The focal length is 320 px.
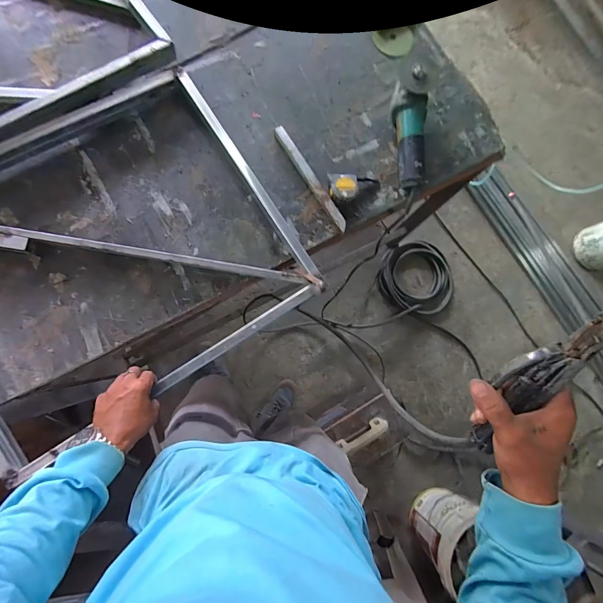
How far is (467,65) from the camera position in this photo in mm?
1699

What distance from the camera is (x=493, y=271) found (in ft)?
5.067

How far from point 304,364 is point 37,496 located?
1.030 metres

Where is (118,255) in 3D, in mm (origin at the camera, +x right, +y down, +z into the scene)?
(-367, -92, 645)

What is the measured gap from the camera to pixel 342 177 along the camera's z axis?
0.696 metres

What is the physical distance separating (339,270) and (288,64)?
0.783 meters

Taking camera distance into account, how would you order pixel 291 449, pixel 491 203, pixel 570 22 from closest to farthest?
1. pixel 291 449
2. pixel 491 203
3. pixel 570 22

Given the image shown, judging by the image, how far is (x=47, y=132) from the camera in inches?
24.91

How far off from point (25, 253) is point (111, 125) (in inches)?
12.44

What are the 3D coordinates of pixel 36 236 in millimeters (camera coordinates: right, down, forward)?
(-500, -123, 608)

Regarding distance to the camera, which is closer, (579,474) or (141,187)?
(141,187)

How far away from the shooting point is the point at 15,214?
2.078 ft

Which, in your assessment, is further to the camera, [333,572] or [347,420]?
[347,420]

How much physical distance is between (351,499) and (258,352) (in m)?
0.882

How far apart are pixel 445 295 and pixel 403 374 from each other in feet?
1.348

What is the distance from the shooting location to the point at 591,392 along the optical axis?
148.6 cm

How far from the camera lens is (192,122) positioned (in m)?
0.697

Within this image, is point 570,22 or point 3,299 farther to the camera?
point 570,22

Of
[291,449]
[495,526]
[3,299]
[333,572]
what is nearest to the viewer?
[333,572]

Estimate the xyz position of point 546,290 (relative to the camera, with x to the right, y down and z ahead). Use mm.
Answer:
(1166, -51, 1535)

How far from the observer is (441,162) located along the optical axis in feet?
2.445

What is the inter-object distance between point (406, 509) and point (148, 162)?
1.443m

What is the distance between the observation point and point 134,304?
2.105 ft
